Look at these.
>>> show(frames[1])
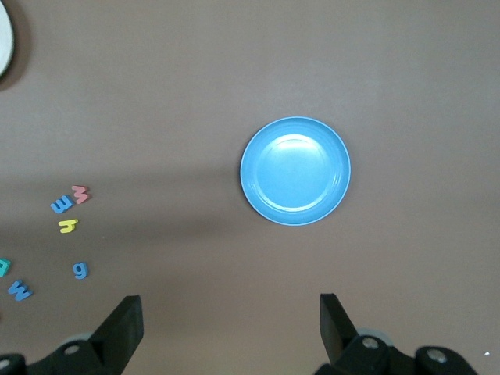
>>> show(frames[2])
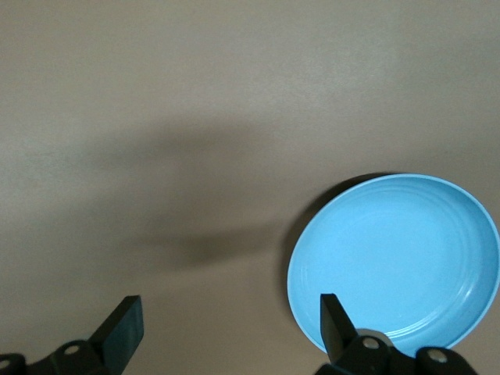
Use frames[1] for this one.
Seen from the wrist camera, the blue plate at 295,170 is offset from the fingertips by 9.6 centimetres to the right.
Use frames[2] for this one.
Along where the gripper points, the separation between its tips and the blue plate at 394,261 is 12.6 centimetres.
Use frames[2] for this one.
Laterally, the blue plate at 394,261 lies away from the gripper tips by 15.2 centimetres to the right.
